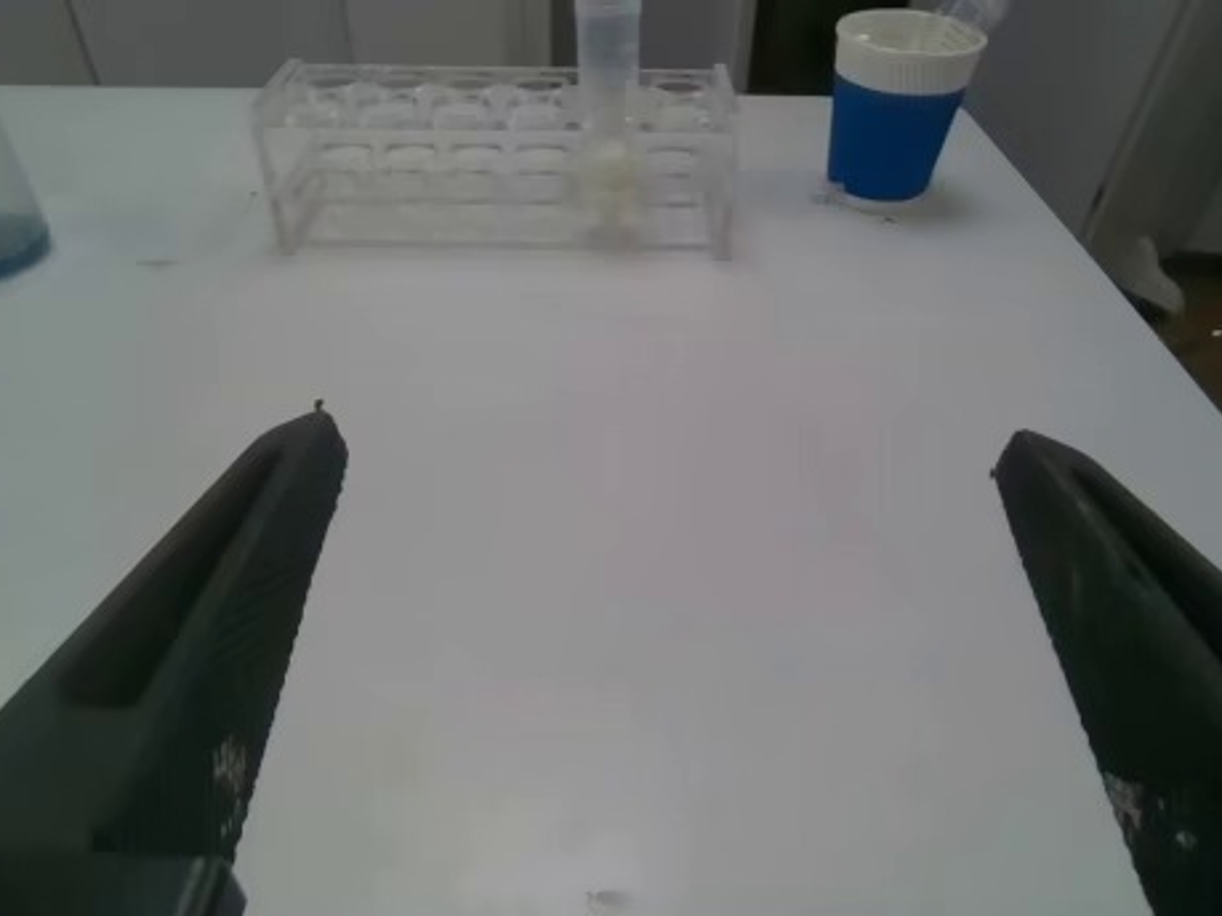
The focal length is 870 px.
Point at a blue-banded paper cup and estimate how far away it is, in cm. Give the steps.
Location: (909, 51)
Endpoints: (834, 108), (954, 115)
Span in the image = √((954 - 834)² + (115 - 108)²) = 120 px
True span ≈ 6.2 cm
Distance from the camera = focal length · true span / span in the image = 870 · 6.2 / 120 = 45.0 cm
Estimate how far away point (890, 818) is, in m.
0.230
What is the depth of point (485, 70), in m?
0.468
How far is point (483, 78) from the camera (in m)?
0.466
